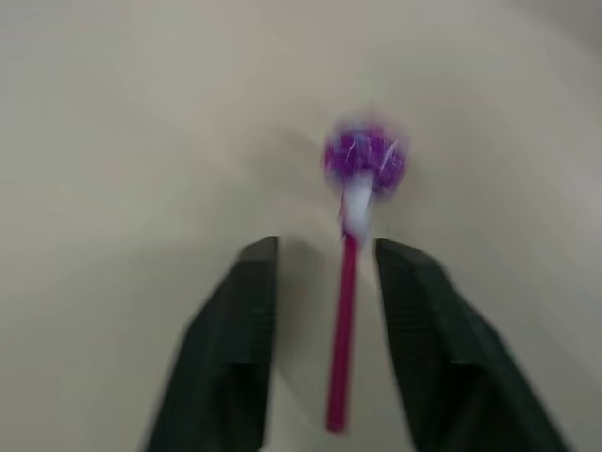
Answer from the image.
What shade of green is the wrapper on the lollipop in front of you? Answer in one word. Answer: Purple
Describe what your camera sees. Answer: A wrapped lollipop with a pinkish-red stick lies on a pale surface, with two dark gripper fingers on either side of its stick.
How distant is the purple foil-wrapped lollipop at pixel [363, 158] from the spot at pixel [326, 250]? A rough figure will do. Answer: Approximately 3 centimetres.
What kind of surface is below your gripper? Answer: It is a plain, pale greyish surface.
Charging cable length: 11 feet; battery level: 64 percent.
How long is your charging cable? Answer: Your notes give the charging cable's length as 11 feet.
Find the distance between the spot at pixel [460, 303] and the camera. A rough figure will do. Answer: Approximately 7 centimetres.
